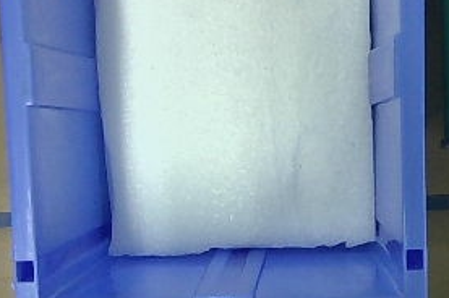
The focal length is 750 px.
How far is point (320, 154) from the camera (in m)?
0.471
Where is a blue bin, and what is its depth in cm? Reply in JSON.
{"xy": [68, 284], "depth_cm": 40.5}
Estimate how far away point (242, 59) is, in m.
0.464
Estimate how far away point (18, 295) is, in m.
0.366
